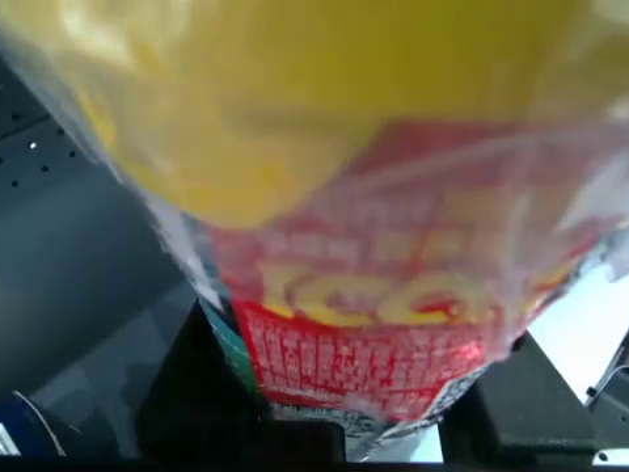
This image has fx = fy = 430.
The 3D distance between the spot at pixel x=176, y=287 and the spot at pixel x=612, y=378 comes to 17 inches.
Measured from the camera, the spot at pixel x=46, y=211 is 13 inches away.
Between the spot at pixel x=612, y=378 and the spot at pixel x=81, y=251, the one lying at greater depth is the spot at pixel x=612, y=378.
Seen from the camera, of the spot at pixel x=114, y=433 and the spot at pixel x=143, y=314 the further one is the spot at pixel x=143, y=314.
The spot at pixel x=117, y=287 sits 12 inches from the camera.
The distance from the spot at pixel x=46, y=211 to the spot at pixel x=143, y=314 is 5 inches.
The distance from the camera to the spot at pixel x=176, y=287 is 12 inches.
